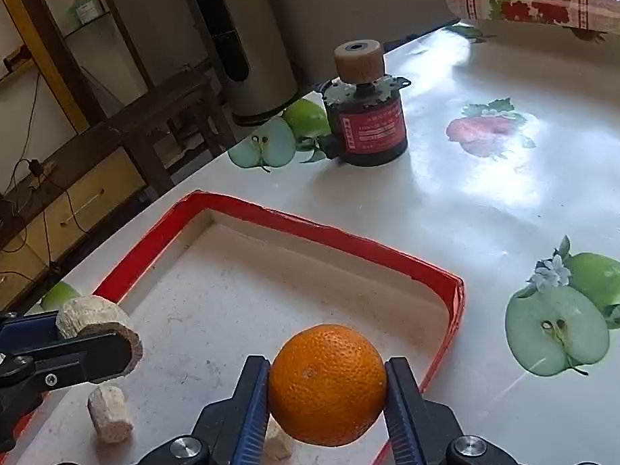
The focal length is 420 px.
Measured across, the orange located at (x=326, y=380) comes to 3.2 cm.
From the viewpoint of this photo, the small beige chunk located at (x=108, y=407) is 19.5 cm away.
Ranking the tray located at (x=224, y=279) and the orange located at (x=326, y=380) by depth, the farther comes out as the tray.
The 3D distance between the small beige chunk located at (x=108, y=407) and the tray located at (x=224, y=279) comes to 11.1 cm.
